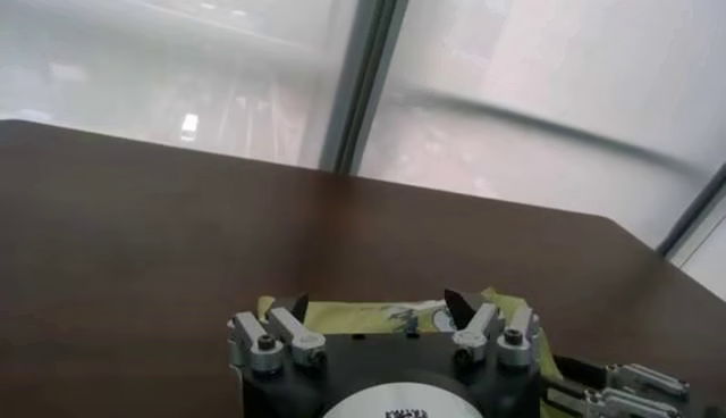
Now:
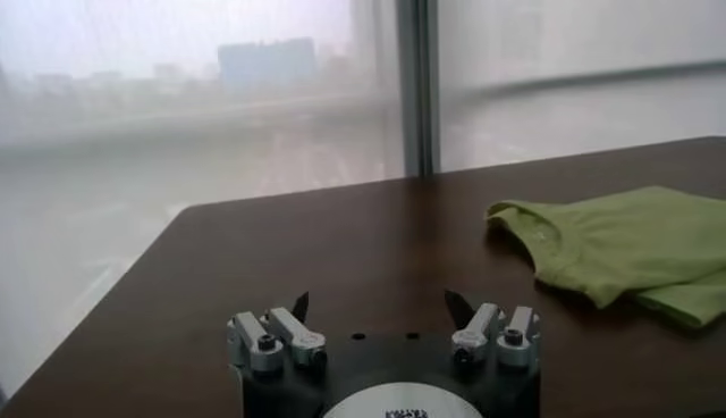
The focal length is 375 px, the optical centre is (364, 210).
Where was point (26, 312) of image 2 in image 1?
out of view
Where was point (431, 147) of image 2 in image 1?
[360, 140]
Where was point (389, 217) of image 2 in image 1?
[278, 230]
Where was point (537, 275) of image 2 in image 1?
hidden
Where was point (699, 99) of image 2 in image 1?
[615, 175]
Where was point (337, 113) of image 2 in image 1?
[263, 66]
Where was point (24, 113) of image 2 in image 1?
out of view
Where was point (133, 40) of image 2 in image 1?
out of view
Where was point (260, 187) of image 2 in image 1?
[140, 124]
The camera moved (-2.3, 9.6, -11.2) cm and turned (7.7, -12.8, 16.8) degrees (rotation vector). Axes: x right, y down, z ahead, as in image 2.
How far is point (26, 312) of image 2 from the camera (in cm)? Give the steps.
In image 1: out of view, so can't triangulate
Depth ≈ 90.4 cm
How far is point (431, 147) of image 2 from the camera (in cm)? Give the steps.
In image 1: (360, 140)
Lens distortion: small
Without the rotation = (360, 140) rotated by (-7.7, 12.8, -16.8) degrees = (430, 182)
Parallax in y = 182 - 147 = 35 px
Pixels from centre = 182 - 210 = -28 px
Depth = (focal length * move down - pixels from centre * move ahead) / parallax = (375 * 9.6 - (-28) * (-11.2)) / 35 = (3600 - 313.6) / 35 = 3286.4 / 35 = 93.9 cm
